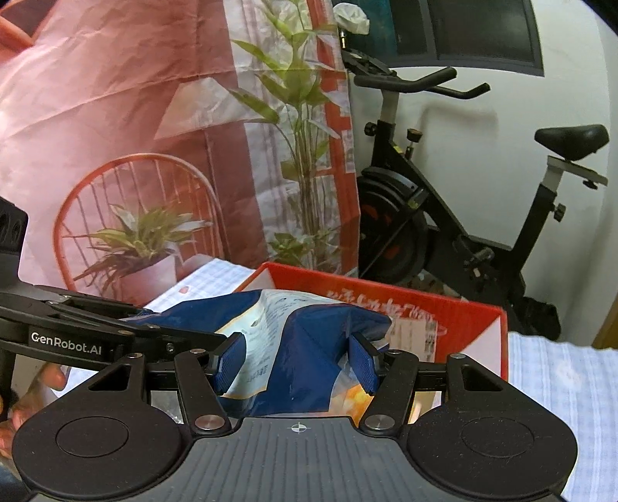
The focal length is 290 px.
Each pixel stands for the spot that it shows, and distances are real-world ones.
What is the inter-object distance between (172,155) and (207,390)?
612 mm

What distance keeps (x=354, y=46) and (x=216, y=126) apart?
41.67 inches

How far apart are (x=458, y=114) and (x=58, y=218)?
128.9cm

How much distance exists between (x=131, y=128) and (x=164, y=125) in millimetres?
76

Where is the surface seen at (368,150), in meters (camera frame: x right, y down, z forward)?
(0.278, -0.457, 1.013)

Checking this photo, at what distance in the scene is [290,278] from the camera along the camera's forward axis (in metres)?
0.375

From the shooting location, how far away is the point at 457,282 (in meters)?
0.940

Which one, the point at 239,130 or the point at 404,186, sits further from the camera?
the point at 404,186

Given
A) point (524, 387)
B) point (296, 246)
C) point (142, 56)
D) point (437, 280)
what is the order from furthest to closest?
point (437, 280), point (296, 246), point (142, 56), point (524, 387)

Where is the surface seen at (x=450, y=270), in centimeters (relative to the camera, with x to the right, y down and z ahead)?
(56.5, 0.0, 95.1)

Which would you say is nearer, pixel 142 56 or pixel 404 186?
pixel 142 56

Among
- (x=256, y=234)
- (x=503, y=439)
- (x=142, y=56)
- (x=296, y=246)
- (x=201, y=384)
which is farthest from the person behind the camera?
(x=296, y=246)

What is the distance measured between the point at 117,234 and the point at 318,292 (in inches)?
17.89

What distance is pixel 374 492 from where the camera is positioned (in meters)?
0.036

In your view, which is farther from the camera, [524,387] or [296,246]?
[296,246]

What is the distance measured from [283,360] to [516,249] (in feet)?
2.911

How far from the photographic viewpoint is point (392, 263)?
1.111m

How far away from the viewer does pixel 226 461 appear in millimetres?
43

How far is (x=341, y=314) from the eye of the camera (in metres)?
0.135

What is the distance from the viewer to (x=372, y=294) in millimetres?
321

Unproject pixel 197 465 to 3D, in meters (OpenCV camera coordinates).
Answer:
(-0.018, 0.035, 0.041)

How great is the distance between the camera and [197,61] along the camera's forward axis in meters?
0.493

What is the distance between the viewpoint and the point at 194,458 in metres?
0.043
